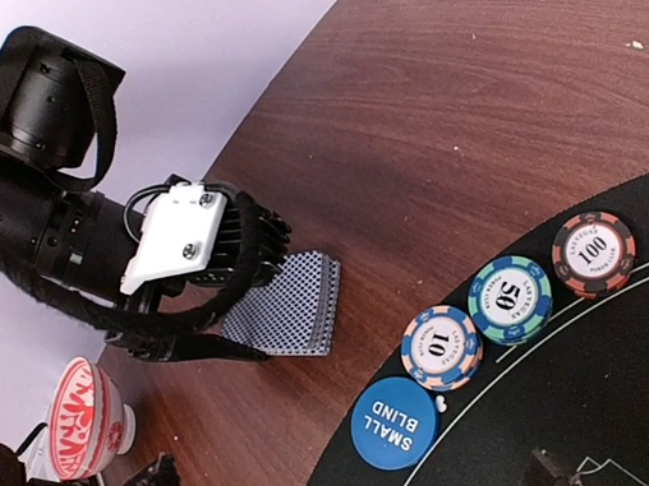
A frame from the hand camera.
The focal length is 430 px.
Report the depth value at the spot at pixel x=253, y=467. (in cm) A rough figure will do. 25 centimeters
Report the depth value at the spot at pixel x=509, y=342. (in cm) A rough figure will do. 18 centimeters
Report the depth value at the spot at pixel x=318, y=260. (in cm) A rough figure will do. 27 centimeters
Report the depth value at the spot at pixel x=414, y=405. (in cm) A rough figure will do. 20 centimeters
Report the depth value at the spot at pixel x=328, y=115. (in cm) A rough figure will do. 36 centimeters
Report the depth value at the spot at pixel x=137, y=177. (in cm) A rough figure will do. 45 centimeters
